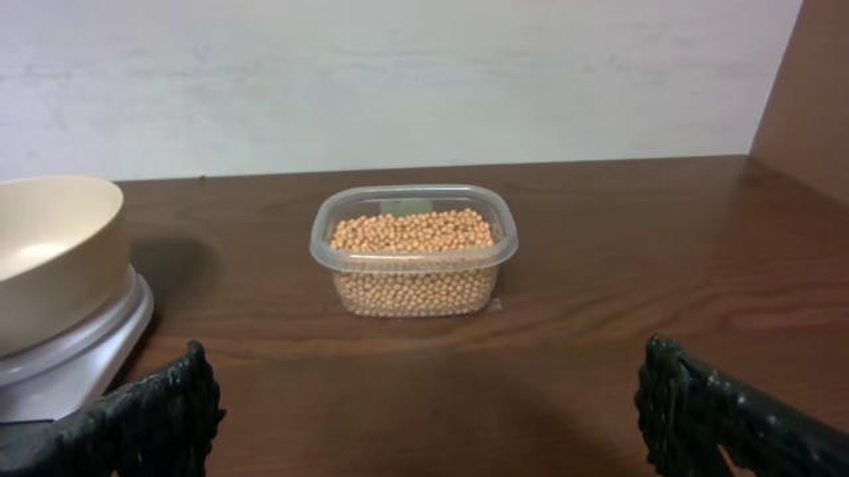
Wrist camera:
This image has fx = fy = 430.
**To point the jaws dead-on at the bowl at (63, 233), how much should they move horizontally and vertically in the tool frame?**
Left: 11.7 inches / down: 2.9 inches

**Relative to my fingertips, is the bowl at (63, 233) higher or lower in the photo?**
Higher

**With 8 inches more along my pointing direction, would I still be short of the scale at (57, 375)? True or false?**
False

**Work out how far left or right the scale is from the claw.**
Left: 9.3 inches

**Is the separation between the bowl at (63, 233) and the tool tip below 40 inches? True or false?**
True

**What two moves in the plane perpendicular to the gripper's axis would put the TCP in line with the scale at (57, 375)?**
Left: 9.3 inches / down: 5.0 inches

